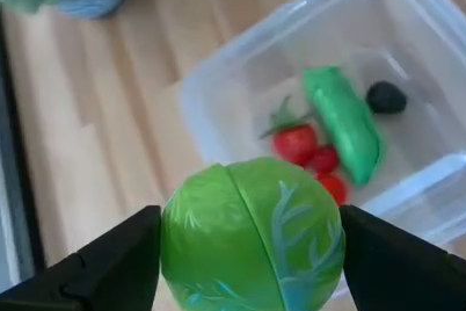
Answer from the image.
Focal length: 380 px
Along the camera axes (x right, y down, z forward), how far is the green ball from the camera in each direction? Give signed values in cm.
(0.7, 1.7, 8.9)
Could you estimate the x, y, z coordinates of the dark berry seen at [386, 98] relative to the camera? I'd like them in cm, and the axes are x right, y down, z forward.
(11.2, -4.2, 25.6)
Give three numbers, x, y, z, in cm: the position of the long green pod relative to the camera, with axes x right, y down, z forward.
(8.1, -3.4, 25.4)
